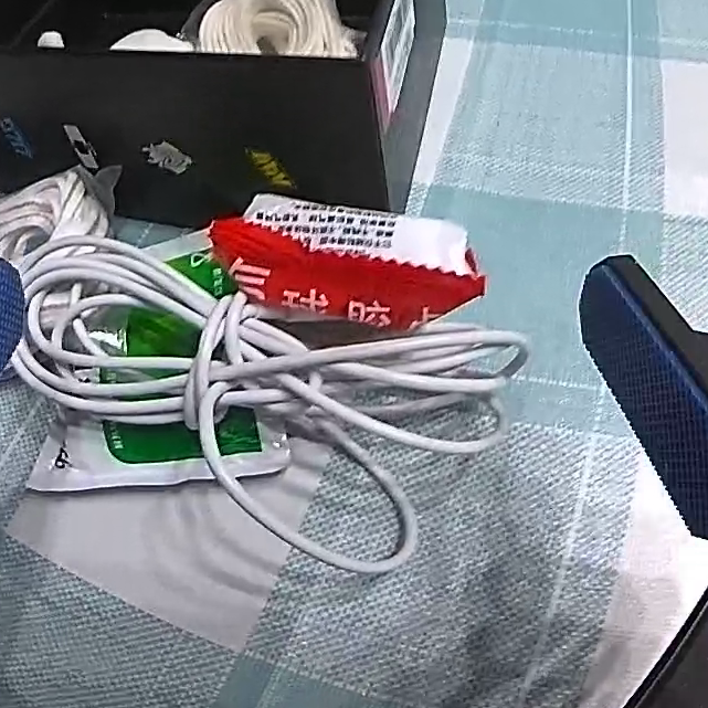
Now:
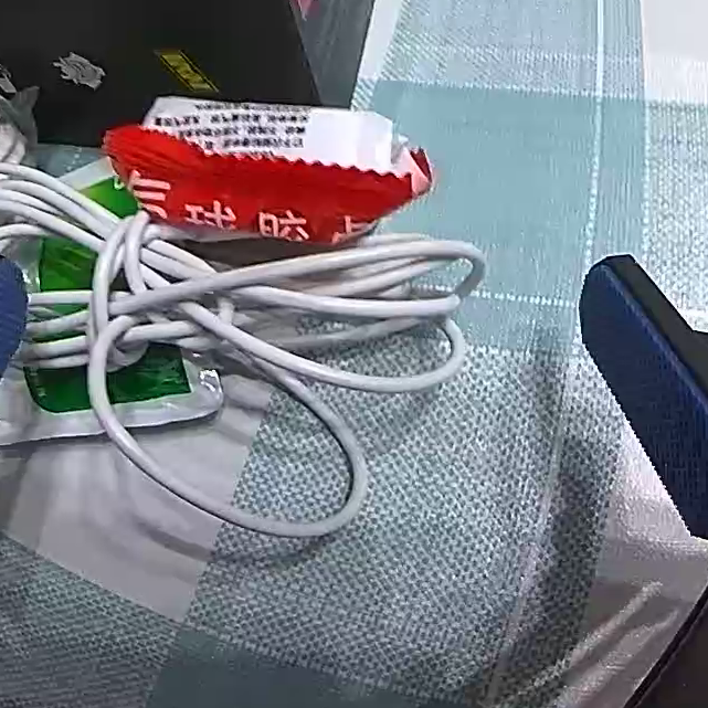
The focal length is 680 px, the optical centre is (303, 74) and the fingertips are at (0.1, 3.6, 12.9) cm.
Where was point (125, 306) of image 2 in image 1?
[223, 374]
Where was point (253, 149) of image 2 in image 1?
[348, 247]
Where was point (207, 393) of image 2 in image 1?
[276, 452]
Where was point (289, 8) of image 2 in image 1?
[376, 125]
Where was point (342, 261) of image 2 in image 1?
[415, 345]
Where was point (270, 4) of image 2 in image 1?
[361, 123]
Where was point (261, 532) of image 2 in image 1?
[324, 566]
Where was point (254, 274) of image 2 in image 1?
[344, 352]
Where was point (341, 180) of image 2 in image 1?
[425, 278]
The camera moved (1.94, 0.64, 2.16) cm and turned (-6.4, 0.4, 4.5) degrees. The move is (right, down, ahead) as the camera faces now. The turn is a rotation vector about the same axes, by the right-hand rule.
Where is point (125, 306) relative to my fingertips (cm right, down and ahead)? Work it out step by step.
Same point in image 1: (223, 374)
Lens distortion: large, but it has little effect on this depth
Corrected for the turn = (223, 374) rotated by (6.4, -0.4, -4.5) degrees = (242, 293)
Shift in x = 242 - 125 = 117 px
Pixels from centre = 242 - 303 = -61 px
Depth = (focal length · move right - pixels from centre · move ahead) / shift = (680 · 1.94 - (-61) · 2.16) / 117 = (1319.2 - (-131.76)) / 117 = 1450.96 / 117 = 12.4 cm
Right of the camera ≈ -3.5 cm
Down from the camera ≈ 4.5 cm
Offset = (right, down, depth) - fingertips = (-3.5, 4.5, 12.4) - (0.1, 3.6, 12.9) = (-3.6, 0.9, -0.5) cm
Between the fingers? maybe
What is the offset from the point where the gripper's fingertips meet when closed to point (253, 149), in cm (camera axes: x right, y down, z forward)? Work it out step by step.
Same point in image 1: (348, 247)
Lens distortion: small
Corrected for the turn = (348, 247) rotated by (6.4, -0.4, -4.5) degrees = (353, 164)
Shift in x = 353 - 253 = 100 px
Pixels from centre = 353 - 303 = 50 px
Depth = (focal length · move right - pixels from centre · move ahead) / shift = (680 · 1.94 - 50 · 2.16) / 100 = (1319.2 - 108) / 100 = 1211.2 / 100 = 12.1 cm
Right of the camera = (x - centre x) · depth / focal length = (253 - 303) · 12.1 / 680 = -0.9 cm
Down from the camera = (y - centre y) · depth / focal length = (149 - 74) · 12.1 / 680 = 1.3 cm
Offset = (right, down, depth) - fingertips = (-0.9, 1.3, 12.1) - (0.1, 3.6, 12.9) = (-1.0, -2.3, -0.8) cm
Between the fingers? no
